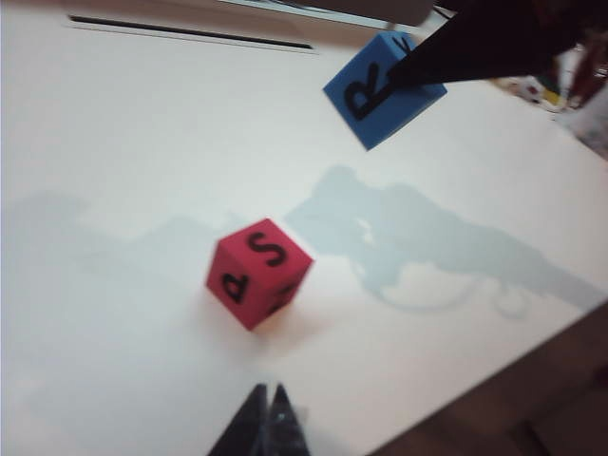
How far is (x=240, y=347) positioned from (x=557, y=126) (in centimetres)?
95.3

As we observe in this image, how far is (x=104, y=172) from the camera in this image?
38.3cm

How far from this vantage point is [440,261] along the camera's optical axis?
0.465 metres

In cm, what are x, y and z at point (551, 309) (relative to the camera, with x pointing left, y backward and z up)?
(-26.3, -47.6, -8.8)

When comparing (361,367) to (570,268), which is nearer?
(361,367)

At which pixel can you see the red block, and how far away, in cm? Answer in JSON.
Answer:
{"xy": [258, 272], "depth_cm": 29.7}

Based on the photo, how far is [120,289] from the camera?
309mm

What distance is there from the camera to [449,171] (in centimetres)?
62.6

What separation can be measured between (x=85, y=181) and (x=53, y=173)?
2.5cm

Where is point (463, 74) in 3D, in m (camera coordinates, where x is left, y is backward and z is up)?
(-0.082, -0.235, 0.084)

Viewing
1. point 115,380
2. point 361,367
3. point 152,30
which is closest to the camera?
point 115,380

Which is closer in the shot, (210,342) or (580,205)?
(210,342)

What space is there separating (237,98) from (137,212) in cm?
25.3

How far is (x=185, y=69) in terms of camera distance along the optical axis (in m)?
0.564

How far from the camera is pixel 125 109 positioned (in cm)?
46.0

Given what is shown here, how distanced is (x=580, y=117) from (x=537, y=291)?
25.91 inches

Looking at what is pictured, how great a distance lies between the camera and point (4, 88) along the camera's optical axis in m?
0.414

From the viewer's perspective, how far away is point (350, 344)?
1.136 ft
